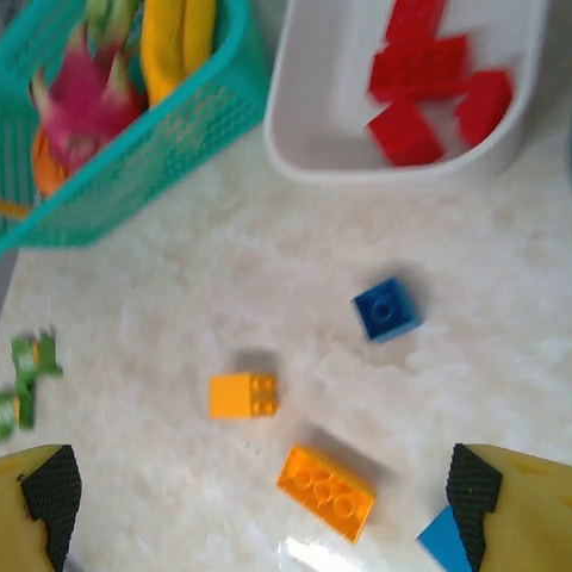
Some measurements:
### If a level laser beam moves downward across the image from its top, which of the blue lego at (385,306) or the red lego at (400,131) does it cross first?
the red lego

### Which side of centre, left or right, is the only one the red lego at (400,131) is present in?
right

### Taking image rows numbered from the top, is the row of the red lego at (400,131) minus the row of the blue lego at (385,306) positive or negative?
negative

